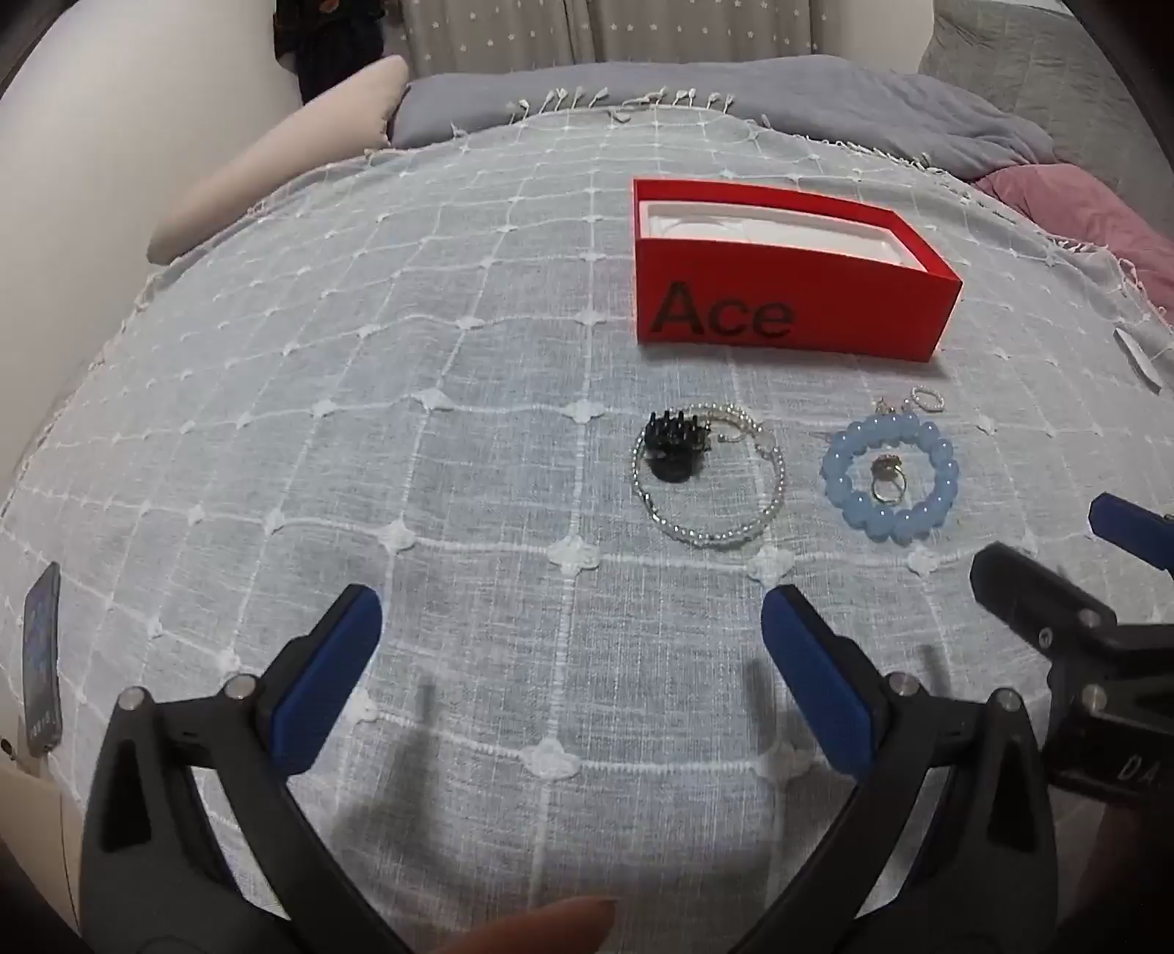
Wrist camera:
In this gripper camera view, is the black hair clip too wide to fit between fingers that open to 2 inches? Return JSON.

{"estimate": false}

Does the black hair clip need to move down or up in the image so that it reaches the red box near x=739, y=289? Return JSON.

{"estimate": "up"}

